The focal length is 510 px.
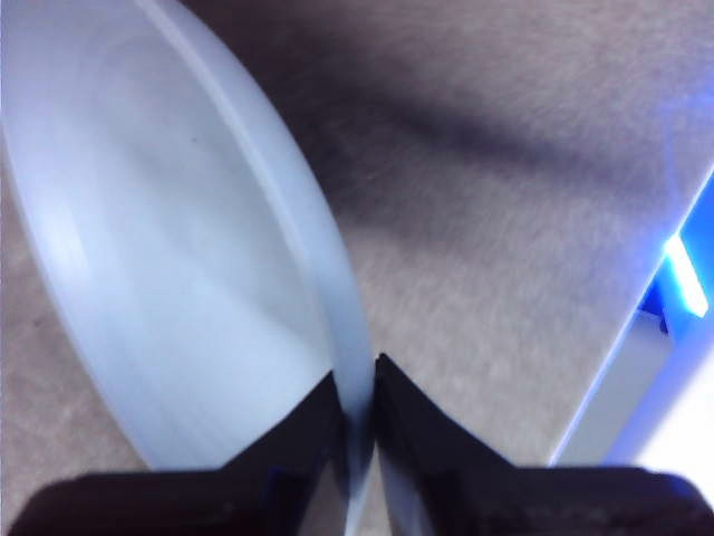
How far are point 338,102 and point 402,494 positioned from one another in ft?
0.417

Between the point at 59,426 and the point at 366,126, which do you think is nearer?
the point at 366,126

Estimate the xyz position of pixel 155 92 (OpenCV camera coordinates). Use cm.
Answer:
(-6.6, -5.6, 16.1)

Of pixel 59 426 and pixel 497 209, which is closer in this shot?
pixel 497 209

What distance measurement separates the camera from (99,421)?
0.280m

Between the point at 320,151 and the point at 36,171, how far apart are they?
111mm

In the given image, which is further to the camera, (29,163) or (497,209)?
(29,163)

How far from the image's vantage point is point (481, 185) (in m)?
0.168

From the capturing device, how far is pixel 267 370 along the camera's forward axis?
186 millimetres

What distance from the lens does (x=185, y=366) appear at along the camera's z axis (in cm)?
20.6

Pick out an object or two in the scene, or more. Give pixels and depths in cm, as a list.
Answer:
- grey table (502,223): 17.1 cm
- blue plate (169,258): 19.9 cm

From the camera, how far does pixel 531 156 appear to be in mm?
161

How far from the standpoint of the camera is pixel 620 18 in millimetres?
143

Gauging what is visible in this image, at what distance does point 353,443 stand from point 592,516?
0.207ft

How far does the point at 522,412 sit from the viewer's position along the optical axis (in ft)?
0.647

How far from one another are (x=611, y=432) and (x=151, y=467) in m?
0.181

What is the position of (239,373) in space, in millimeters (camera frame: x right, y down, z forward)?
(-48, 40, 193)

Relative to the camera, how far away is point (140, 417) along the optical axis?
0.211 meters
